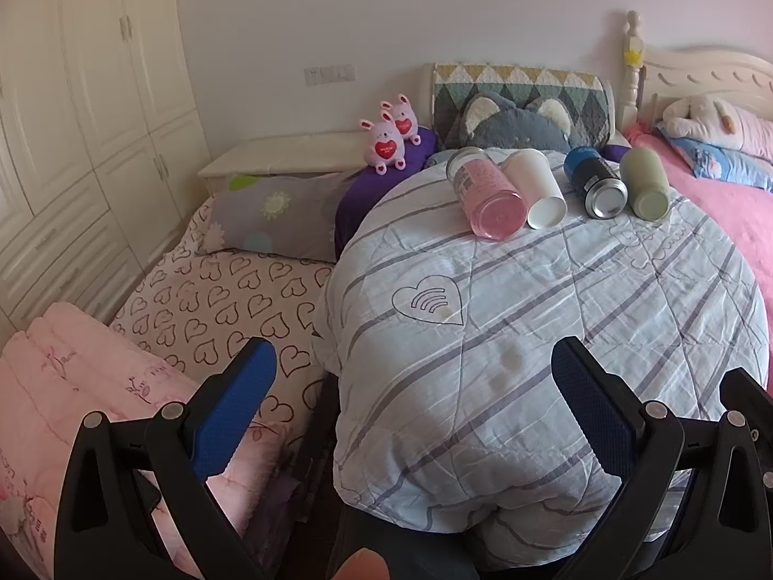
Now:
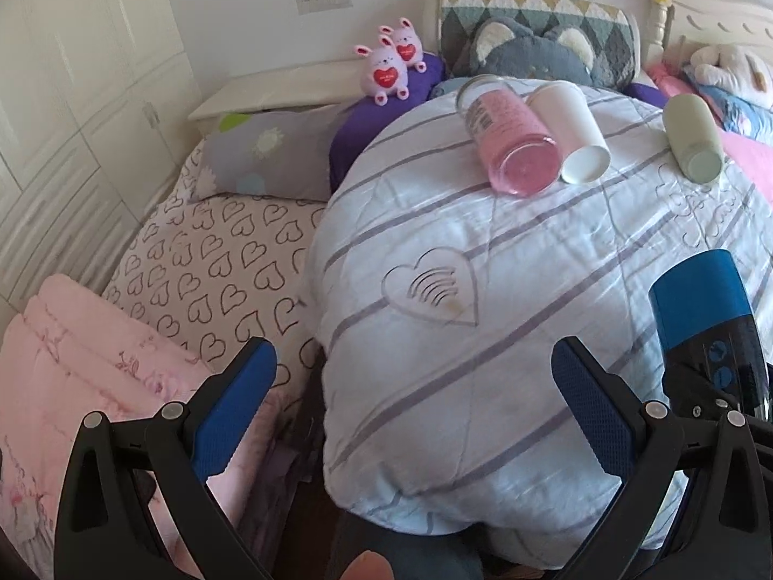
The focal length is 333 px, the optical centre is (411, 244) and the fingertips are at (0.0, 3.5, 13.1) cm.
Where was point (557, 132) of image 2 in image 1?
[523, 189]
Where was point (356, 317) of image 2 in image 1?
[372, 322]
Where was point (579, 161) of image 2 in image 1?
[542, 211]
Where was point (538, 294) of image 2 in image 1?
[509, 304]
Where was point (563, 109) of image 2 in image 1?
[528, 171]
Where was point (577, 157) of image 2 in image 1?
[539, 207]
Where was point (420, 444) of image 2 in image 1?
[423, 409]
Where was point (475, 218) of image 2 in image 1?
[461, 256]
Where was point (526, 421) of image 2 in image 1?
[505, 386]
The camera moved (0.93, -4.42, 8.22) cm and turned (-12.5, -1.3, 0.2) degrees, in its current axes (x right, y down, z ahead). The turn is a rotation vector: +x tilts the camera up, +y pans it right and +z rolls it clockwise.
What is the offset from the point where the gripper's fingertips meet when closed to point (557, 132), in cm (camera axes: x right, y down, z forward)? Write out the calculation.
Match in image 1: (523, 189)
Lens distortion: too large to triangulate
Depth: about 27.1 cm
Right of the camera: about 13.3 cm
Down from the camera: about -10.2 cm
Offset = (right, down, depth) - fingertips = (13.3, -10.2, 27.1) - (0.0, 3.5, 13.1) = (13.3, -13.7, 14.0) cm
Is that point where the fingertips would close? no
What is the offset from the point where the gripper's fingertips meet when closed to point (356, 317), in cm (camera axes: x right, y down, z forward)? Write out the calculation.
Match in image 1: (372, 322)
Lens distortion: small
Without the rotation = (372, 322) rotated by (12.5, 1.3, -0.2) degrees = (381, 248)
Disparity in y = 248 - 317 = -69 px
Pixels from centre = 248 - 244 = 4 px
Depth = (focal length * move down - pixels from centre * move ahead) / disparity = (333 * (-4.42) - 4 * 8.22) / (-69) = (-1471.86 - 32.88) / (-69) = -1504.74 / (-69) = 21.8 cm
Right of the camera: about -3.7 cm
Down from the camera: about 4.9 cm
Offset = (right, down, depth) - fingertips = (-3.7, 4.9, 21.8) - (0.0, 3.5, 13.1) = (-3.7, 1.4, 8.7) cm
Is that point where the fingertips would close? no
